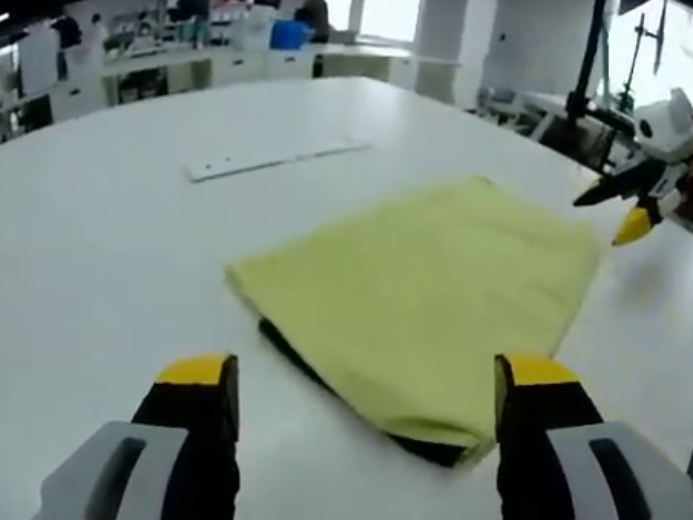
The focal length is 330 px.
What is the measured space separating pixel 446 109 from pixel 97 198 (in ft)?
2.682

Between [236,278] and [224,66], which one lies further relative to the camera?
[224,66]

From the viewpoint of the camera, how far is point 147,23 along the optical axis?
3.759 metres

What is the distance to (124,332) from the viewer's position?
0.194 meters

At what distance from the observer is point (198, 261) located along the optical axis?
261mm

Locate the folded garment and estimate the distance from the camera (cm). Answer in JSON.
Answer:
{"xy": [425, 292], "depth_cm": 25.0}

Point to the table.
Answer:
(60, 258)

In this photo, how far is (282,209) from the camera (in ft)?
1.097

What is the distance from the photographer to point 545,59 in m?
3.091

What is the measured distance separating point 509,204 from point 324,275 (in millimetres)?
271

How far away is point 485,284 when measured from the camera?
261 mm

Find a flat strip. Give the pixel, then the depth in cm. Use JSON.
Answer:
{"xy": [273, 155], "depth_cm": 43.8}

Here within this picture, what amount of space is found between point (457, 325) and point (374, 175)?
250mm

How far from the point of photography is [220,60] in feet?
5.854

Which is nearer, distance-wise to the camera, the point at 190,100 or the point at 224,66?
the point at 190,100

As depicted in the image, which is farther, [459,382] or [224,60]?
[224,60]

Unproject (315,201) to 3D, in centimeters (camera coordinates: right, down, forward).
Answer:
(-3.5, -6.3, 35.3)

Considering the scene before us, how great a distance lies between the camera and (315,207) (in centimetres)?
34.2

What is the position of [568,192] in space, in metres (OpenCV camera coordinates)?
(0.370, -0.104, 0.446)

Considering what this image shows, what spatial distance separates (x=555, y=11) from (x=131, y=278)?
4942 mm
